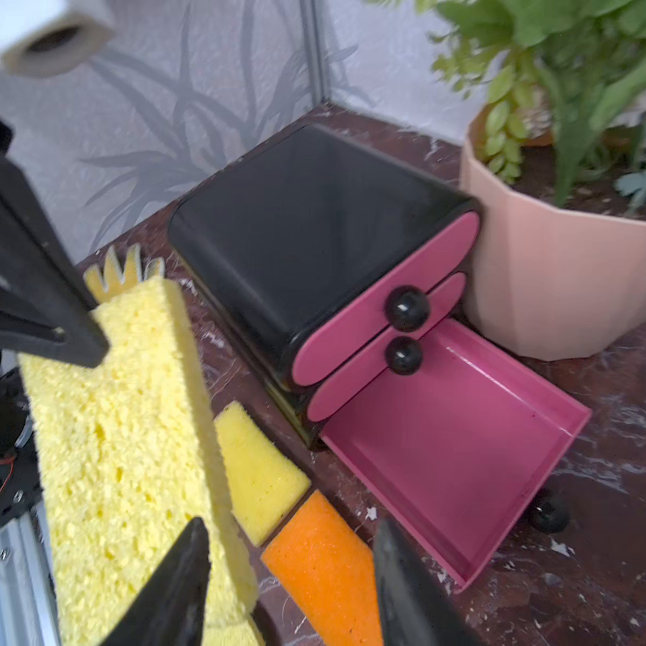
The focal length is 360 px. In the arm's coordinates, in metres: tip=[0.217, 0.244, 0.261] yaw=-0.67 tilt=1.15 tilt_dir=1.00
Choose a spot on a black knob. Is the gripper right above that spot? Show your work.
Black knob: pixel (408, 308)
Where the gripper would land: (355, 601)
Error right in the image ≈ 0.060 m
Error up in the image ≈ 0.140 m
Image right, in the arm's axes = (cos(yaw), sin(yaw)) = (cos(-0.67), sin(-0.67)) = (0.784, -0.621)
Image up, in the arm's axes = (-sin(yaw), cos(yaw)) = (0.621, 0.784)
Move = error right × image right + error up × image up = 0.060 × (0.784, -0.621) + 0.140 × (0.621, 0.784) = (0.134, 0.073) m
Target = tip + move = (0.217, 0.244) + (0.134, 0.073) = (0.351, 0.317) m
Length of the move = √(0.134² + 0.073²) = 0.153 m
Lined up (within 0.02 m)? 0.153 ≥ 0.02, so no
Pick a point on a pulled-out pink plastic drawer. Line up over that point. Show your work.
Pulled-out pink plastic drawer: pixel (451, 438)
Where the gripper would land: (355, 601)
Error right in the image ≈ 0.099 m
Error up in the image ≈ 0.114 m
Image right, in the arm's axes = (cos(yaw), sin(yaw)) = (cos(-0.67), sin(-0.67)) = (0.784, -0.621)
Image up, in the arm's axes = (-sin(yaw), cos(yaw)) = (0.621, 0.784)
Move = error right × image right + error up × image up = 0.099 × (0.784, -0.621) + 0.114 × (0.621, 0.784) = (0.148, 0.028) m
Target = tip + move = (0.217, 0.244) + (0.148, 0.028) = (0.365, 0.272) m
Length of the move = √(0.148² + 0.028²) = 0.151 m
Lined up to begin with (within 0.02 m)? 0.151 ≥ 0.02, so no
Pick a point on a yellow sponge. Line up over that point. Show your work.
Yellow sponge: pixel (132, 465)
Where the gripper would land: (355, 601)
Error right in the image ≈ -0.064 m
Error up in the image ≈ 0.026 m
Image right, in the arm's axes = (cos(yaw), sin(yaw)) = (cos(-0.67), sin(-0.67)) = (0.784, -0.621)
Image up, in the arm's axes = (-sin(yaw), cos(yaw)) = (0.621, 0.784)
Move = error right × image right + error up × image up = -0.064 × (0.784, -0.621) + 0.026 × (0.621, 0.784) = (-0.034, 0.060) m
Target = tip + move = (0.217, 0.244) + (-0.034, 0.060) = (0.183, 0.304) m
Length of the move = √((-0.034)² + 0.060²) = 0.069 m
Lined up to begin with (within 0.02 m)? 0.069 ≥ 0.02, so no
